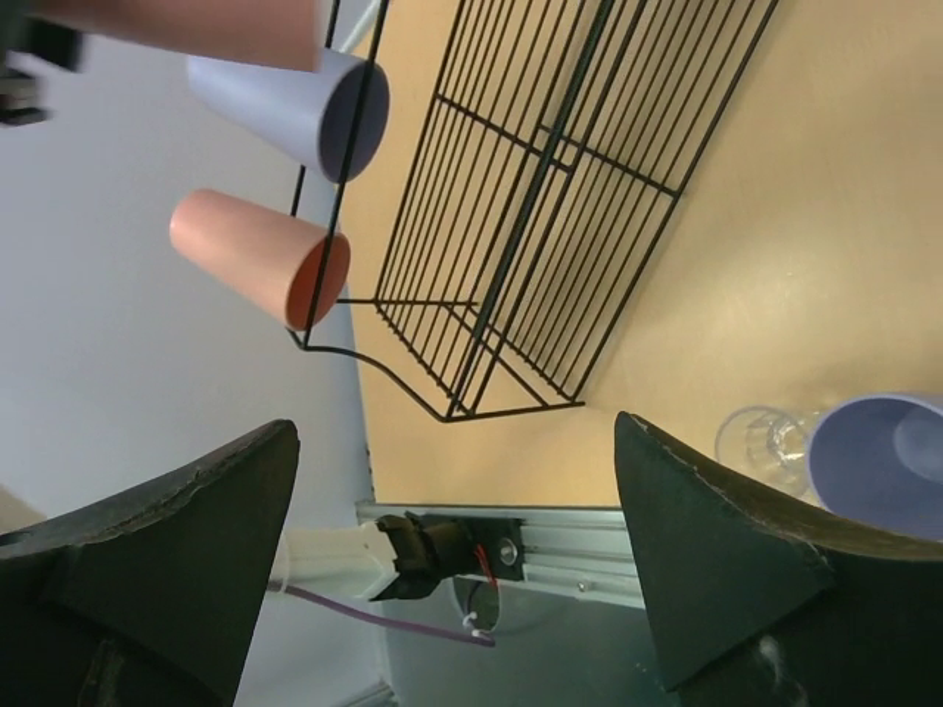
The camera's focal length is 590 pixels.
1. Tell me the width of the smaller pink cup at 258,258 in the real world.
69 mm.
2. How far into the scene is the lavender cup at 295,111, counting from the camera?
377 mm.
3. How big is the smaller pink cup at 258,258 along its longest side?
139 mm.
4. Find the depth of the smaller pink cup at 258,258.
431 mm.
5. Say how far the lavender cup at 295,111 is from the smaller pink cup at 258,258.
111 mm.
